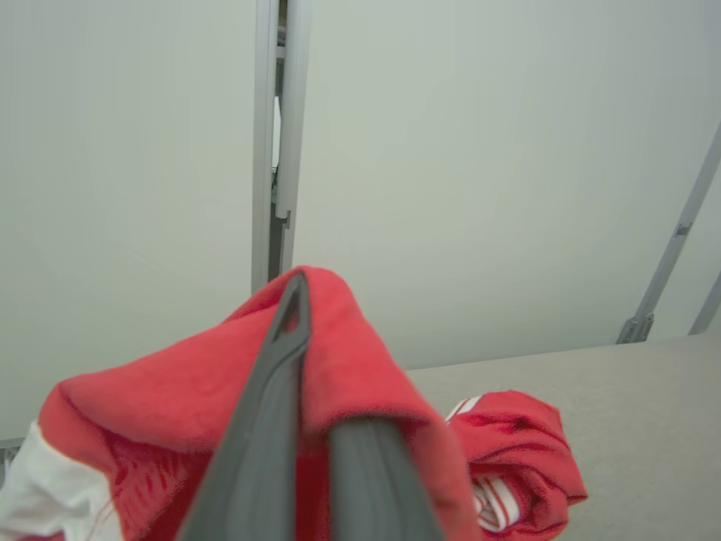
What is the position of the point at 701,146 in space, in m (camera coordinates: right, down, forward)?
(0.814, -0.297, 0.933)

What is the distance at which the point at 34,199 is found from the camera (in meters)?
0.457

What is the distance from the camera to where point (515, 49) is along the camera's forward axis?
0.646 m

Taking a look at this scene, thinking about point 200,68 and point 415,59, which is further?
point 415,59

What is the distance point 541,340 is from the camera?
1.036m

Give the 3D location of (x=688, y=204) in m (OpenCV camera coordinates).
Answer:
(0.826, -0.166, 0.993)

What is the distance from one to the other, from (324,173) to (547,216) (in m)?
0.517

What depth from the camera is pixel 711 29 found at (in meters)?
0.786

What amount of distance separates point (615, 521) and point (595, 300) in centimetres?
84.2

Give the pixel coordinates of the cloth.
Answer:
(177, 406)

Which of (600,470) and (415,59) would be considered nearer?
(600,470)

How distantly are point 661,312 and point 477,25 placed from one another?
0.983 m

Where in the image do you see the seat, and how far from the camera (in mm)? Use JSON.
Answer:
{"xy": [665, 421], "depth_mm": 444}

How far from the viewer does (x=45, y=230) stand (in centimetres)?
47.7

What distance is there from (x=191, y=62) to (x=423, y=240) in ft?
1.644

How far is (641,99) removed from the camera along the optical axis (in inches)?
31.40

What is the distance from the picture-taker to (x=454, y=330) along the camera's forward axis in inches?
35.27

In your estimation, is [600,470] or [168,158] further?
[168,158]

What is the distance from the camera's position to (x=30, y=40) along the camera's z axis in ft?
1.276
